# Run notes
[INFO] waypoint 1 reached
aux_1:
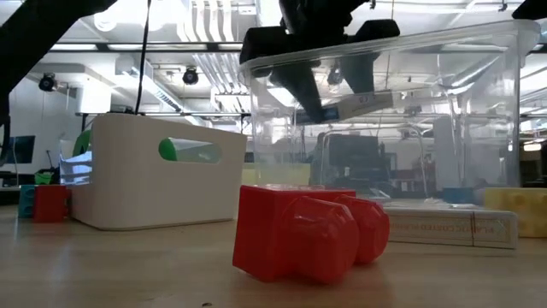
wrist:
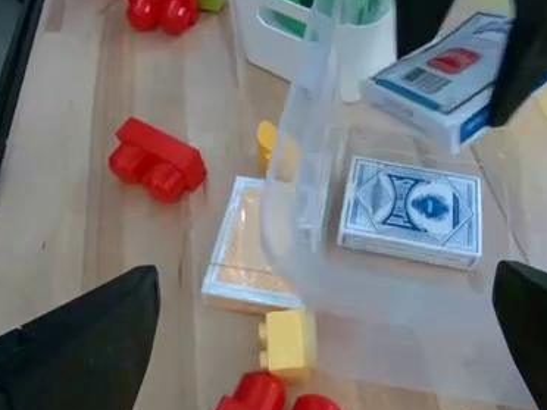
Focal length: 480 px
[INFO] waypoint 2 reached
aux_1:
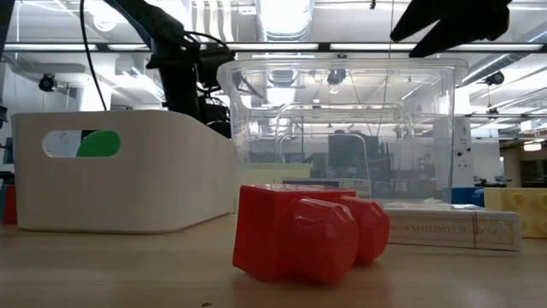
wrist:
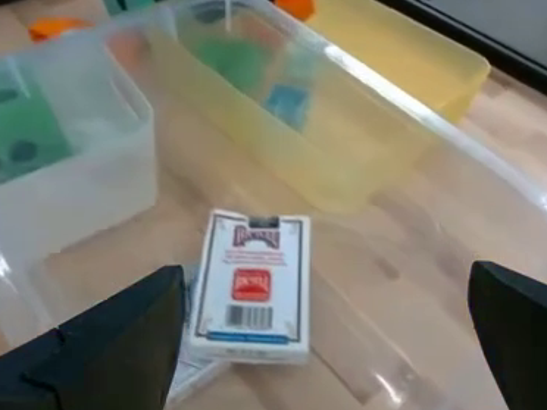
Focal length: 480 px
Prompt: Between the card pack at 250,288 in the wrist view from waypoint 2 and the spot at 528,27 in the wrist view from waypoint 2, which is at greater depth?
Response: the spot at 528,27 in the wrist view from waypoint 2

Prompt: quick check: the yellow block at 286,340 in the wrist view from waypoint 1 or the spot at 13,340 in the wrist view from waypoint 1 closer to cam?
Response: the spot at 13,340 in the wrist view from waypoint 1

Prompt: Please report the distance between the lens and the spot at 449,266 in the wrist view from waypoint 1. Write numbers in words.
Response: thirty-one centimetres

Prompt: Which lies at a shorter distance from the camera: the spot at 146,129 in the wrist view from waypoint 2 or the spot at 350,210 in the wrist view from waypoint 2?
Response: the spot at 146,129 in the wrist view from waypoint 2

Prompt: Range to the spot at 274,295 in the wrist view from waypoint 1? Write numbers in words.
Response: twenty-nine centimetres

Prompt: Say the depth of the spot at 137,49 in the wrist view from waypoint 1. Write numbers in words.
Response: forty-five centimetres

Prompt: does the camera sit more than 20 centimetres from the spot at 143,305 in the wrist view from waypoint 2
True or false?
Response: false

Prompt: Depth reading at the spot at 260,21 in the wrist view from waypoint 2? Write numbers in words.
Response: twenty-nine centimetres

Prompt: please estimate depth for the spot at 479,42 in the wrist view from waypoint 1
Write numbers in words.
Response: twenty-five centimetres

